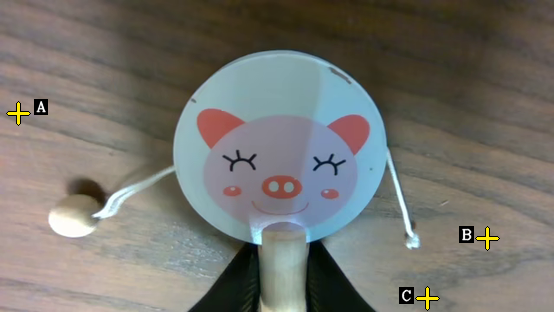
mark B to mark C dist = 35 millimetres
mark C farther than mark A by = 37 millimetres
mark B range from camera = 93 millimetres
